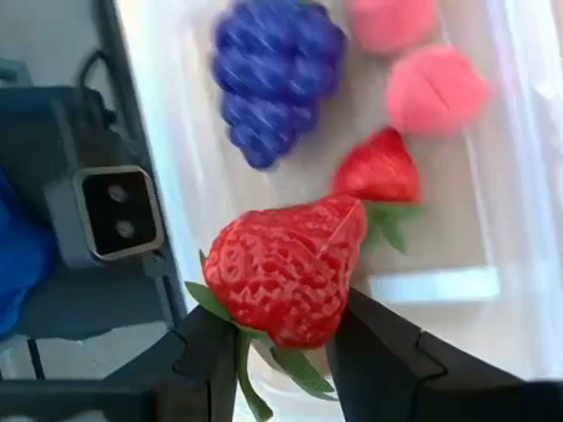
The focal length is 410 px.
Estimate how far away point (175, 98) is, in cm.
20.8
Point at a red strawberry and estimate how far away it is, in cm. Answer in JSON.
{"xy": [280, 264], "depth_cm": 7.9}
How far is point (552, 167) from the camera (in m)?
0.136
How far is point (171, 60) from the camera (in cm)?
20.5
